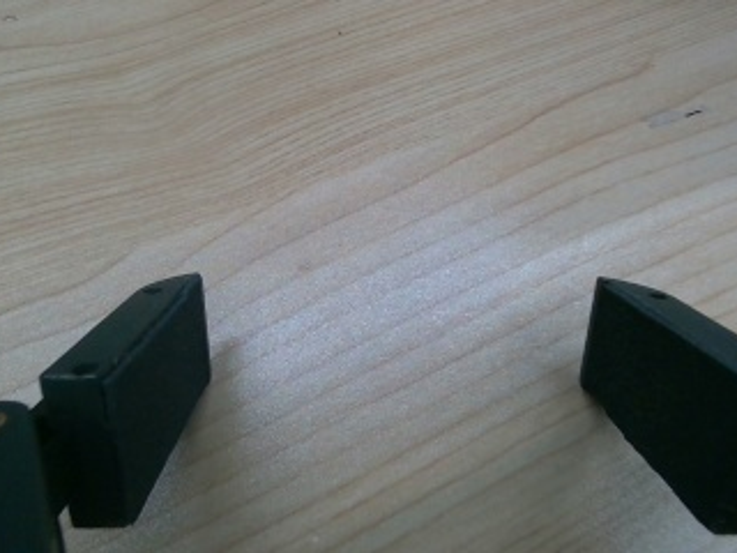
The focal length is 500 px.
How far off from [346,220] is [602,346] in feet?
0.21

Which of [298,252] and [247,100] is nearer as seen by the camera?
[298,252]

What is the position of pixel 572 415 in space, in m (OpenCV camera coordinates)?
(0.042, 0.029, 0.104)

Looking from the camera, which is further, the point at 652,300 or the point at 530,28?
the point at 530,28

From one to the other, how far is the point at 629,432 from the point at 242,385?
0.07 meters

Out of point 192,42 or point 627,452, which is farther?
point 192,42

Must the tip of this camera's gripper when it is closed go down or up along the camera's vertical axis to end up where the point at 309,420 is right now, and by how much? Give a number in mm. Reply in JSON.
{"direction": "down", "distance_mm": 22}

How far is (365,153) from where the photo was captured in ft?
0.44

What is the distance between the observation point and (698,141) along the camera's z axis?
140 millimetres

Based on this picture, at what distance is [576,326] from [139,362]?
3.56 inches

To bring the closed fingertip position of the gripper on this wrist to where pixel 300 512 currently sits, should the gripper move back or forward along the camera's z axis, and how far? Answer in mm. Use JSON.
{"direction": "back", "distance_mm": 21}

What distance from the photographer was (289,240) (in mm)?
120

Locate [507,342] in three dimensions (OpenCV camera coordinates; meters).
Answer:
(0.030, 0.014, 0.111)

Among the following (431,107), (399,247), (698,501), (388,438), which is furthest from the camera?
(431,107)

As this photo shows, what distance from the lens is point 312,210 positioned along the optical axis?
0.406 ft

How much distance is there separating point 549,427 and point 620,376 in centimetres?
2.4

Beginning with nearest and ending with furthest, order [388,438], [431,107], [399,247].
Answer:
[388,438] < [399,247] < [431,107]

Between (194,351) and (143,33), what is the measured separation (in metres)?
0.12

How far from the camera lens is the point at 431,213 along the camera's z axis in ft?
0.41

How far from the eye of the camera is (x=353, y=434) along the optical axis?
100 mm

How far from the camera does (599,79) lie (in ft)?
0.49

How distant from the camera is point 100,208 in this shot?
12.1 centimetres

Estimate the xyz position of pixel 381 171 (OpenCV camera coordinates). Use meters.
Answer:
(0.003, -0.027, 0.131)

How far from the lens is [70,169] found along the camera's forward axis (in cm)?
12.6

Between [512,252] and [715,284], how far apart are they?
47mm

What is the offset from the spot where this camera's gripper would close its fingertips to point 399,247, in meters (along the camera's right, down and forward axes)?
(0.002, -0.014, 0.006)

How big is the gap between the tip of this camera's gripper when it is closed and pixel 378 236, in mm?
19
